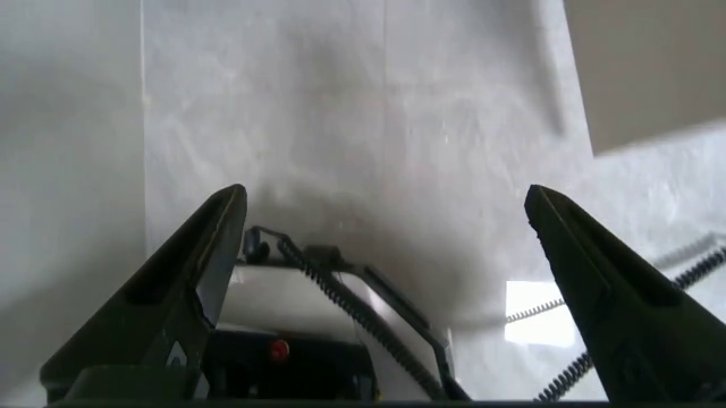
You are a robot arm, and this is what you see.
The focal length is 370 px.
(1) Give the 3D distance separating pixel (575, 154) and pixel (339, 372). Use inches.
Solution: 21.3 inches.
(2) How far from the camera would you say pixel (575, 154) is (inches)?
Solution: 26.0 inches.
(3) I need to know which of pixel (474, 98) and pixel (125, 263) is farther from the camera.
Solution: Pixel (125, 263).
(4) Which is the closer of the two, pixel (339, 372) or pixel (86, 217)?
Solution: Pixel (339, 372).
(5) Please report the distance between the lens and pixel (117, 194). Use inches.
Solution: 31.6 inches.
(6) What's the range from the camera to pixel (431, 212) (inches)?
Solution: 28.1 inches.
